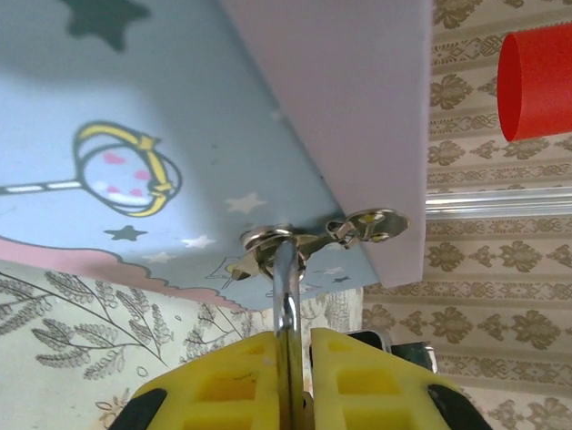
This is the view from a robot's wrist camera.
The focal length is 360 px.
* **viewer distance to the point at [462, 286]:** 68 cm
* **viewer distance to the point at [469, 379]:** 59 cm
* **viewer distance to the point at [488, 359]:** 60 cm
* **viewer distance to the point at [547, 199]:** 70 cm
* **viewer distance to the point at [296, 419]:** 7 cm
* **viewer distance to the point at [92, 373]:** 12 cm
